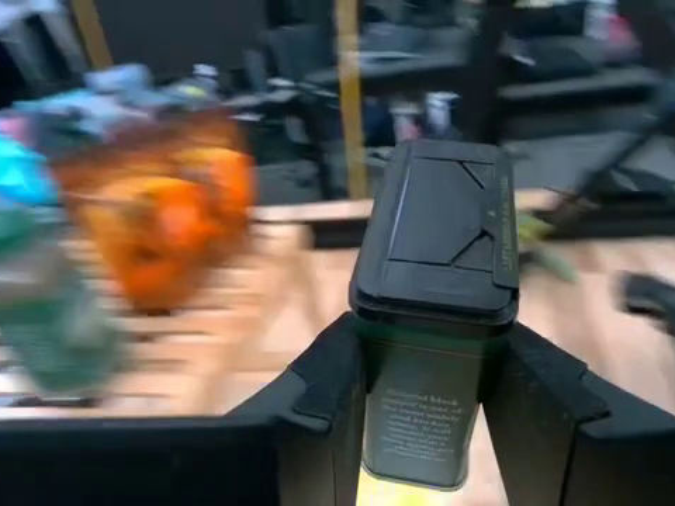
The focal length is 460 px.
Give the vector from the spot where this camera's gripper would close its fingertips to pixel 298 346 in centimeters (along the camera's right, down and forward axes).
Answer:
(-6.7, 9.5, 46.0)

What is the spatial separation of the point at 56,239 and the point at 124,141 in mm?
74

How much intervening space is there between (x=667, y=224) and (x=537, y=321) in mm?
275

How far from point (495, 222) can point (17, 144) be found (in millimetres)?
1483

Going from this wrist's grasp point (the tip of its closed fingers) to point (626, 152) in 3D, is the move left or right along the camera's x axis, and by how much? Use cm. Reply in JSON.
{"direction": "right", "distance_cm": 35.3}

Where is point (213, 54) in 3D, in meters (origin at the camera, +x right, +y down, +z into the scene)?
(-0.736, -1.184, 2.785)

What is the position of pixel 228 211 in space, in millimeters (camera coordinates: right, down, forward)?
(-90, -35, 390)

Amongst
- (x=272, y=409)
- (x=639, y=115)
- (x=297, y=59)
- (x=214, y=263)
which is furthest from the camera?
(x=297, y=59)

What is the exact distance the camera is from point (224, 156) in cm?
37.7

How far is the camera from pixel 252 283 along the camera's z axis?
0.366 m

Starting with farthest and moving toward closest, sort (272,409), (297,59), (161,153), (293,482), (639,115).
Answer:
(297,59) > (639,115) > (161,153) > (272,409) > (293,482)

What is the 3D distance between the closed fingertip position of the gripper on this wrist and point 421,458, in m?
0.028

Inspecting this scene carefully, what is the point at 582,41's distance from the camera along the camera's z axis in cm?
104.0

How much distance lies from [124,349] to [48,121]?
52.25 inches

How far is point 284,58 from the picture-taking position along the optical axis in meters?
2.699

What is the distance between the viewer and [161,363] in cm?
29.7

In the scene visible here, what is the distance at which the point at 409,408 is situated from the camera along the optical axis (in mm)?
95

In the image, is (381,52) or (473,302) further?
(381,52)

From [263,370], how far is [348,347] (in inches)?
18.98

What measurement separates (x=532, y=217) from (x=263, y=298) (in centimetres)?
39.9

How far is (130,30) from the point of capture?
9.325ft

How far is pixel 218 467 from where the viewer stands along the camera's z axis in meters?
0.036

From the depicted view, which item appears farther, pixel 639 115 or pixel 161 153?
pixel 639 115

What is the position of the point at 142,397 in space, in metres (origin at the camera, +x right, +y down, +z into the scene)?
(-0.113, 0.084, 0.272)

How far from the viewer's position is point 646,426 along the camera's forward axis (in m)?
0.054

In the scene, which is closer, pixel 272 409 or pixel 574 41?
pixel 272 409

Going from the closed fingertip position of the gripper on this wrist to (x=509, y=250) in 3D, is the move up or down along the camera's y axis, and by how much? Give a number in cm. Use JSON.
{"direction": "up", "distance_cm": 2.1}
